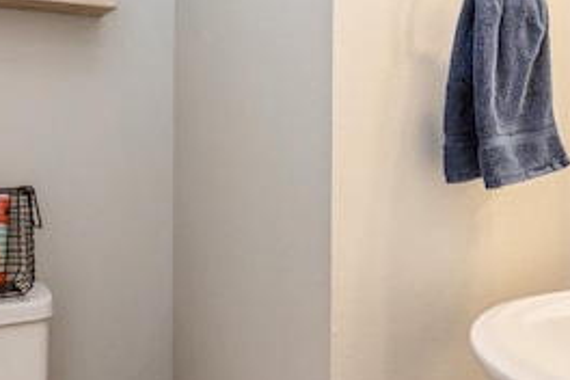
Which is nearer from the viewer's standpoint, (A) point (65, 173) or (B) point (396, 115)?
(B) point (396, 115)

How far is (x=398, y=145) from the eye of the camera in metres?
1.05

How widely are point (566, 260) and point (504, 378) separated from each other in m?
0.58

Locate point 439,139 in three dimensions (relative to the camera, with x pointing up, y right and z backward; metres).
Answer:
(0.08, 0.26, -1.09)

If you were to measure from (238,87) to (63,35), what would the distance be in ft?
1.75

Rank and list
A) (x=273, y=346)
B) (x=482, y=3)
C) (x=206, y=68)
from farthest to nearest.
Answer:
(x=206, y=68), (x=273, y=346), (x=482, y=3)

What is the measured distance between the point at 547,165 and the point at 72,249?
1112mm

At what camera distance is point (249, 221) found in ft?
4.19

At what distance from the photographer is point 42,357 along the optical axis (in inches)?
54.2

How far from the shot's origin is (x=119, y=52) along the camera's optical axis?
1.64 metres

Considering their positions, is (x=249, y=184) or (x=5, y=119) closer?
(x=249, y=184)

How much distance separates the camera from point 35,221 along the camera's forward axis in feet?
4.91

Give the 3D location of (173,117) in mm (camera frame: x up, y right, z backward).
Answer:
(188, -293, -1703)

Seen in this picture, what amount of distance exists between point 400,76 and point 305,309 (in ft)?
1.35

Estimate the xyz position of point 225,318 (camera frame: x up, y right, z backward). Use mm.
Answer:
(-279, -129, -1383)

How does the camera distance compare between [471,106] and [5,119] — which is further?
[5,119]

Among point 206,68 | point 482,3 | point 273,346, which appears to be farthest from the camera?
point 206,68

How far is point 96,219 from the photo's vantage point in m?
1.62

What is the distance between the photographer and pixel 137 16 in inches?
65.0

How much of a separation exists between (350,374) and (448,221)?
0.31 meters

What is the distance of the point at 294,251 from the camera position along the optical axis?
1.10m

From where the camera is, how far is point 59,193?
1.58 m

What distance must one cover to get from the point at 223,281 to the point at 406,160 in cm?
53
